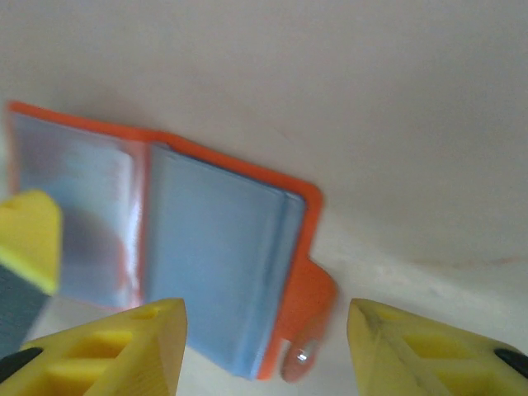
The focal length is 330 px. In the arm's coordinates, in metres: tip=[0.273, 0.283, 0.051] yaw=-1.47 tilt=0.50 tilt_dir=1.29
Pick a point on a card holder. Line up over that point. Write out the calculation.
Card holder: at (171, 218)
Where the gripper would land: (308, 263)
Offset right in the image ≈ -0.063 m
Offset up in the image ≈ 0.009 m
Image right, in the arm's axes = (cos(yaw), sin(yaw)) = (cos(-1.47), sin(-1.47)) = (0.101, -0.995)
Image up, in the arm's axes = (-sin(yaw), cos(yaw)) = (0.995, 0.101)
Move = offset right × image right + offset up × image up = -0.063 × (0.101, -0.995) + 0.009 × (0.995, 0.101) = (0.003, 0.064) m
Goal = tip + move = (0.273, 0.283) + (0.003, 0.064) = (0.276, 0.347) m
Distance to move = √(0.003² + 0.064²) = 0.064 m
Lined up to begin with (within 0.02 m)? 0.064 ≥ 0.02, so no
